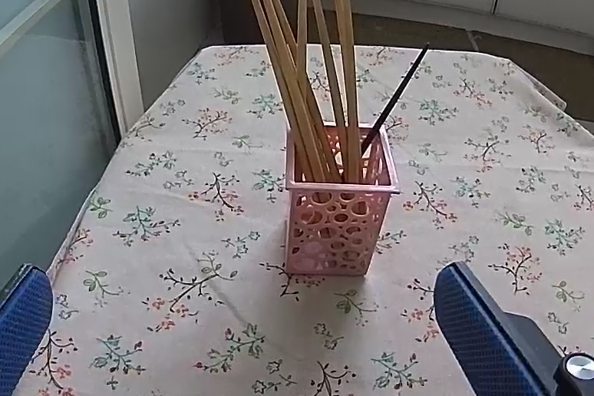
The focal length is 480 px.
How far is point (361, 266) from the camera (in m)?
0.361
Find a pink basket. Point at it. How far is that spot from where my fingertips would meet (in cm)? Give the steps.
Where the fingertips would meet: at (245, 264), depth ≈ 13.1 cm
Pink basket: at (332, 220), depth ≈ 33.1 cm
Ahead = object depth - fingertip depth = 33.1 - 13.1 = 20.0 cm
Right of the fingertips ≈ 6.2 cm
Down from the fingertips ≈ 2.2 cm
Total distance = √(ahead² + right² + down²) = √(20.0² + 6.2² + 2.2²) = 21.1 cm
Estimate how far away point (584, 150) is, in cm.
49.0
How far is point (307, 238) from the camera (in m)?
0.343
